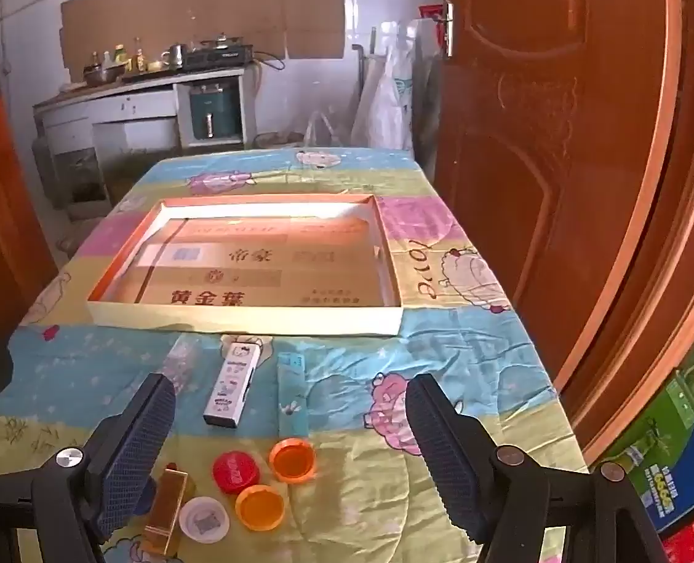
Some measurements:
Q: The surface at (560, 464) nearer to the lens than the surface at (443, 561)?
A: No
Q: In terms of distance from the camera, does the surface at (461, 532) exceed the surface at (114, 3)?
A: No
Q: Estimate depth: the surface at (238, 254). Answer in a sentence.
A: It's 41.6 centimetres away.
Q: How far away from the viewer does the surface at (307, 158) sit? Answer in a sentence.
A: It's roughly 70.9 centimetres from the lens.
